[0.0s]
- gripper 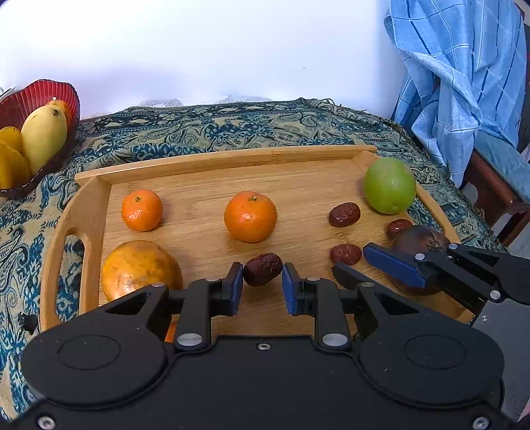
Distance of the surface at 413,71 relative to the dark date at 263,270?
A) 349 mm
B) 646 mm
B) 646 mm
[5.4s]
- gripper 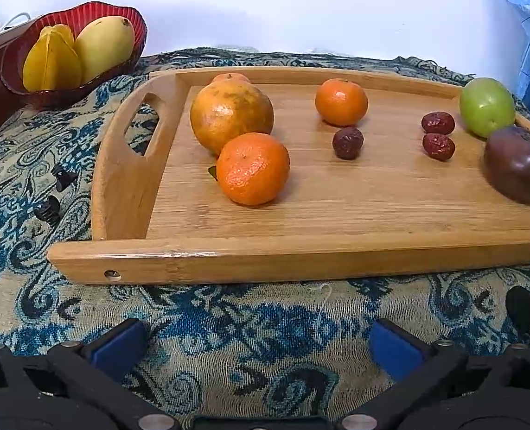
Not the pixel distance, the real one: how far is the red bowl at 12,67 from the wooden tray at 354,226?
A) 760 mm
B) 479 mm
B) 479 mm
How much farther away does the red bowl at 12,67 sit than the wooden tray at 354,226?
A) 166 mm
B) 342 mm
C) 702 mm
A) 166 mm
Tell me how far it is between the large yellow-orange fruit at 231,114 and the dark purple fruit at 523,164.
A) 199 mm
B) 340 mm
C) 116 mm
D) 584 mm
A) 199 mm
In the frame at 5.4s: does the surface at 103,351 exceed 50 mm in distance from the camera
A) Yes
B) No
A) Yes
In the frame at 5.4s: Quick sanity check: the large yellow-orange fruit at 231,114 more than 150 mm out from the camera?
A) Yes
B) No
A) Yes
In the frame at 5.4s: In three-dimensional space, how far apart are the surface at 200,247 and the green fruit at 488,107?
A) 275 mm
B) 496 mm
A) 275 mm
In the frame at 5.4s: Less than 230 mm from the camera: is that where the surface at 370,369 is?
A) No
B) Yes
B) Yes
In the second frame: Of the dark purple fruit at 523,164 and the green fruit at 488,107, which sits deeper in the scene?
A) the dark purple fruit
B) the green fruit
B) the green fruit
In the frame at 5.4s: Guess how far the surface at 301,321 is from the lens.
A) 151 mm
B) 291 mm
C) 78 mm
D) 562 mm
A) 151 mm
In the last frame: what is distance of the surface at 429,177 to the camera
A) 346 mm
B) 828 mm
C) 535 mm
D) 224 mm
D) 224 mm
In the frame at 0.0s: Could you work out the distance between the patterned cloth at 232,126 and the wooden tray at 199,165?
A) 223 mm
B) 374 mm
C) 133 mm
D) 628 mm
C) 133 mm
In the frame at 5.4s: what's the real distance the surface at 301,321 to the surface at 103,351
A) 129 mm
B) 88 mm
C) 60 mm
B) 88 mm
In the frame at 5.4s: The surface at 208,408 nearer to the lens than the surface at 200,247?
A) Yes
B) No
A) Yes
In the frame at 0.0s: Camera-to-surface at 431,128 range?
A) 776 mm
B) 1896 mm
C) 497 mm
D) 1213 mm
C) 497 mm
